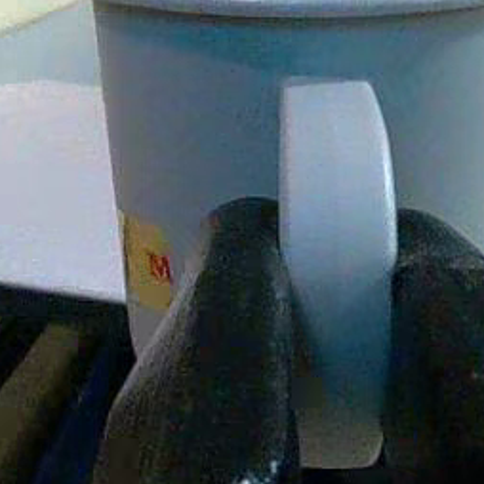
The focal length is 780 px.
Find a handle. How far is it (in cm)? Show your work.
Location: (334, 164)
Edge pixels: (290, 273), (391, 273)
Size in the image = 391 - 290 = 101 px
Actual size ≈ 1.0 cm
Depth = focal length * actual size / size in the image = 780 * 1.0 / 101 = 7.7 cm
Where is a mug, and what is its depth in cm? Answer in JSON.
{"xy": [343, 79], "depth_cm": 10.3}
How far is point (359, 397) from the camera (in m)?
0.081
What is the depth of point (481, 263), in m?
0.078
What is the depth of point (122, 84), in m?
0.125
